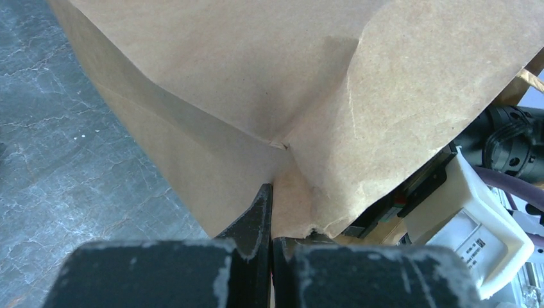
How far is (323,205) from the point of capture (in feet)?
0.32

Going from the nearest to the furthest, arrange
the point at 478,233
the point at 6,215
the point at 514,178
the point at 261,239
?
the point at 261,239
the point at 478,233
the point at 514,178
the point at 6,215

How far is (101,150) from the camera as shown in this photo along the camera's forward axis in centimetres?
29.4

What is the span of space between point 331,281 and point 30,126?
0.34m

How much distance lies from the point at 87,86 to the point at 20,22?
0.08 m

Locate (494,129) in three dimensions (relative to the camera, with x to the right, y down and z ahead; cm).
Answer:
(12.9, -1.5, 16.2)

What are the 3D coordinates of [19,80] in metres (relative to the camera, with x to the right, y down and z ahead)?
(-0.246, -0.071, 0.263)

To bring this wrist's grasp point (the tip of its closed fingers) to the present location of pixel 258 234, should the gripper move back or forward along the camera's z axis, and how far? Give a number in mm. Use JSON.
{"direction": "back", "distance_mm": 67}

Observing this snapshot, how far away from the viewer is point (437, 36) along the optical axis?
0.09 meters

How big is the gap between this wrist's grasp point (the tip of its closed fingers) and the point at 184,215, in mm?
222

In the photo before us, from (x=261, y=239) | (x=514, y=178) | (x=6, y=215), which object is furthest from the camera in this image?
(x=6, y=215)

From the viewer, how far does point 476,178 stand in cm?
13.8

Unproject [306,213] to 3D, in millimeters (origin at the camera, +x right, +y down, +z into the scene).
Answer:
(11, 22, 101)

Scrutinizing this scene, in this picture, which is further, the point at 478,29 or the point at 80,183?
the point at 80,183

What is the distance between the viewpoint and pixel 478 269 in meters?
0.12

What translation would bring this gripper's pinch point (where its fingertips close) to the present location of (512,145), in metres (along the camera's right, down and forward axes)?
(0.141, -0.024, 0.013)

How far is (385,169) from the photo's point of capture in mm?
95

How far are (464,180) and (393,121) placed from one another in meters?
0.06

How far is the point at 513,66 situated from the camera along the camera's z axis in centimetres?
9.5

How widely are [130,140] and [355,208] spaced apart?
0.939 feet

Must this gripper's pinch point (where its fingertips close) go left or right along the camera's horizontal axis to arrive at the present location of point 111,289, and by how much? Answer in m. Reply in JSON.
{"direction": "left", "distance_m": 0.016}

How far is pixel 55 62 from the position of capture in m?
0.28

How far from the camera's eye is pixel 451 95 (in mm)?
96

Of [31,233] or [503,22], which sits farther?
[31,233]

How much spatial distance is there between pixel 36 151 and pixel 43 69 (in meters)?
0.08

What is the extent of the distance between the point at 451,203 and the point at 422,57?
78 mm

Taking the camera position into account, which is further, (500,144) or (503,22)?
(500,144)
